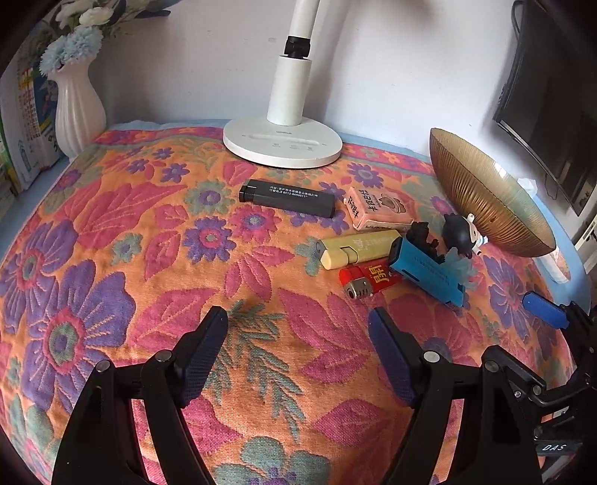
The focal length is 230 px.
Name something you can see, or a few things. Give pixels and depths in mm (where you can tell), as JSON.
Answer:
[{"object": "white vase", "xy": [77, 109]}, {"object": "pink box", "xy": [376, 208], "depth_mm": 185}, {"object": "dark monitor", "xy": [552, 93]}, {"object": "ribbed amber bowl", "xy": [481, 197], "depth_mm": 177}, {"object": "yellow lighter", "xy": [358, 247], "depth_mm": 161}, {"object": "black lighter", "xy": [287, 199], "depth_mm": 186}]

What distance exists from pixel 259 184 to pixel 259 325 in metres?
0.12

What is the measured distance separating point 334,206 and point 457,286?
12.7 centimetres

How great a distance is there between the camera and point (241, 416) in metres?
0.09

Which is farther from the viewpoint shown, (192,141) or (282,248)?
(192,141)

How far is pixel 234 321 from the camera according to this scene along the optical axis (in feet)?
0.41

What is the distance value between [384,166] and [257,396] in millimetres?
306

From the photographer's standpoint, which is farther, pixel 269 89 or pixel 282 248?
pixel 269 89

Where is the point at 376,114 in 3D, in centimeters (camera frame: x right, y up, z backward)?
(14.8, 24.7, -34.9)

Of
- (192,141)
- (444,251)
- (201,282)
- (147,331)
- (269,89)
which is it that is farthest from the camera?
(269,89)

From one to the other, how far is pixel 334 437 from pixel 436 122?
1.678ft

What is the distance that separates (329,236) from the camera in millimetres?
179

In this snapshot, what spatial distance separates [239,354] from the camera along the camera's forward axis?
0.11 meters

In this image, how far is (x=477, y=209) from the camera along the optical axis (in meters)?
0.19

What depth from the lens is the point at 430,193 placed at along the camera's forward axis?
27.2cm

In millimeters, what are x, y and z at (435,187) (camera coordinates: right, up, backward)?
(209, 93, -287)

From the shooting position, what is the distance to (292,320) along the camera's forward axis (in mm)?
130

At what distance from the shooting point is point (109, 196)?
16.3 centimetres
